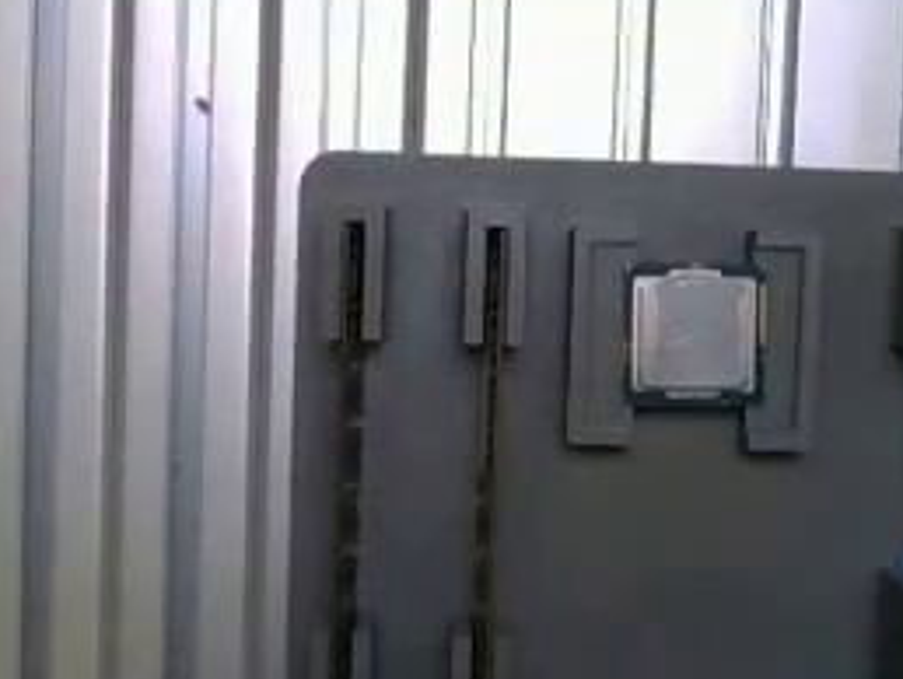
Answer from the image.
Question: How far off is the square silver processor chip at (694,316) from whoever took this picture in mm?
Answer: It's roughly 359 mm from the lens.

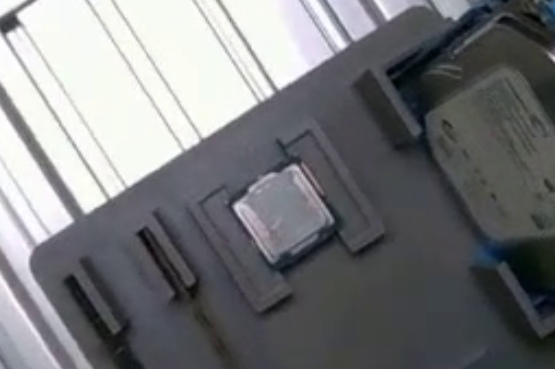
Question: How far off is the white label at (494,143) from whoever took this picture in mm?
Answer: It's roughly 295 mm from the lens.

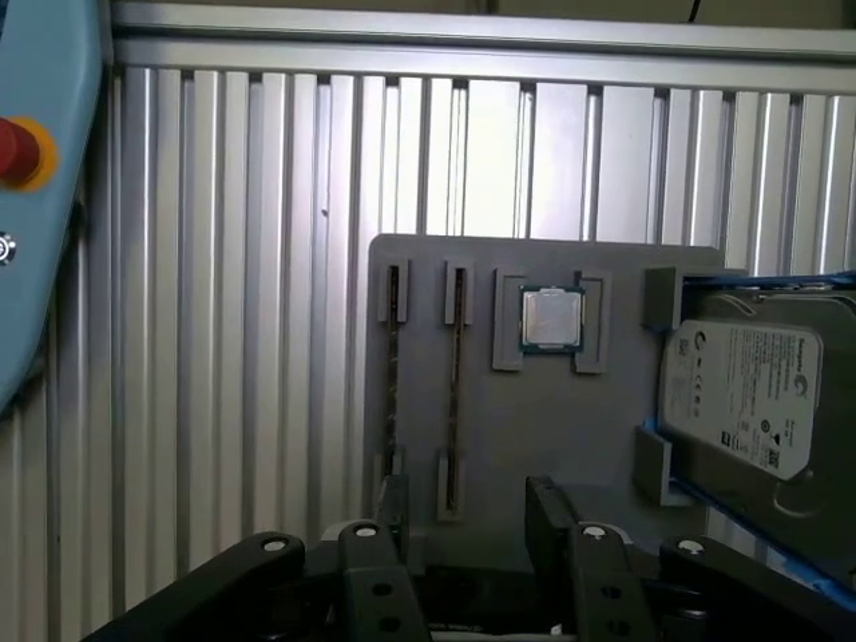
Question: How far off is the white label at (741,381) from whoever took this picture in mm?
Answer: It's roughly 230 mm from the lens.

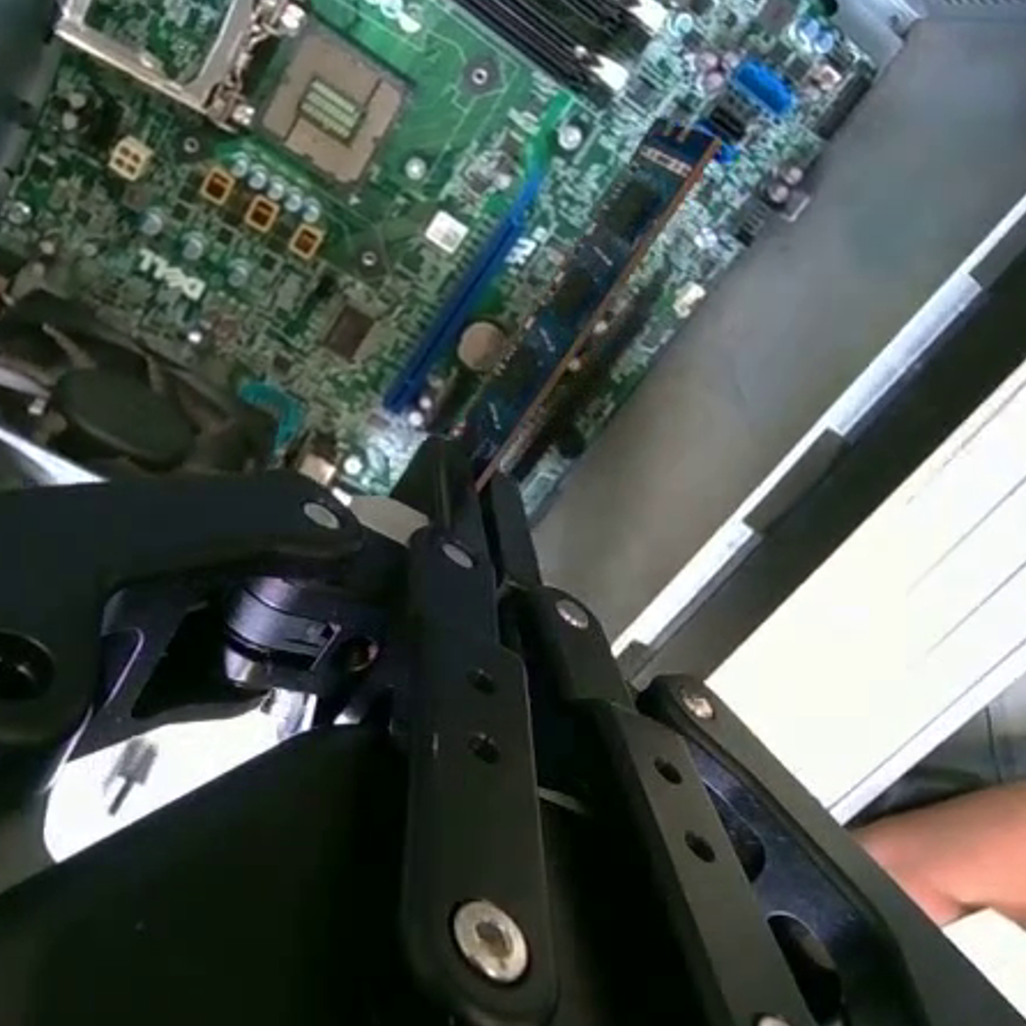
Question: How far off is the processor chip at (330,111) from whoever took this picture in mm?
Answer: It's roughly 322 mm from the lens.

